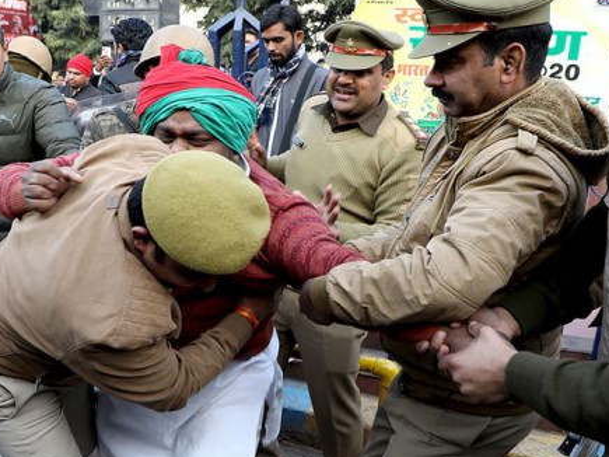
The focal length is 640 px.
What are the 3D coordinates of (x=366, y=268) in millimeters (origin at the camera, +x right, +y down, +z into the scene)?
(153, 99, 1598)

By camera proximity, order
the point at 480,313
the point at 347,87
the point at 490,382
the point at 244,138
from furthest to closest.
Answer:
the point at 347,87 → the point at 244,138 → the point at 480,313 → the point at 490,382

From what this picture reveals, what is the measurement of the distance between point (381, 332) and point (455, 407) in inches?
13.2

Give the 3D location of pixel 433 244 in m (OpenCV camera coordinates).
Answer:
(0.31, 0.04, 1.54)

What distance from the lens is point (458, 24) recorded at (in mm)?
1710

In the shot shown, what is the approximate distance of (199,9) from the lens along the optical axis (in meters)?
19.3

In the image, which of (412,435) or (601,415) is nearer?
(601,415)

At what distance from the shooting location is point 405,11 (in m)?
5.55

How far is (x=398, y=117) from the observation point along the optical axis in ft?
10.4

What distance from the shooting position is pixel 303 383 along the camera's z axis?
4.01 m

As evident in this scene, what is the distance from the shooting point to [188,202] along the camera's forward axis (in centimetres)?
143

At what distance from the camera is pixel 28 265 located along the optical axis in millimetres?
1708

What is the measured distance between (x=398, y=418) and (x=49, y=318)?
1091mm

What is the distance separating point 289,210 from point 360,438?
1706 millimetres

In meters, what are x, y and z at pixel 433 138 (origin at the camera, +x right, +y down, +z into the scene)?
(0.44, -0.31, 2.21)

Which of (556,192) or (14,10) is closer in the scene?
(556,192)

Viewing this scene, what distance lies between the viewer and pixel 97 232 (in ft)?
5.43

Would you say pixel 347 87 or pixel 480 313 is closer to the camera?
pixel 480 313

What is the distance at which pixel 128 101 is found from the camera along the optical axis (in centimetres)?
340

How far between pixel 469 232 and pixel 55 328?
107cm

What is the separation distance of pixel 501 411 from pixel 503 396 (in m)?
0.52

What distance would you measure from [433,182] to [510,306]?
0.46 meters

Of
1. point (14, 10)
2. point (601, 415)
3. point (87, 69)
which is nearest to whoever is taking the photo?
point (601, 415)
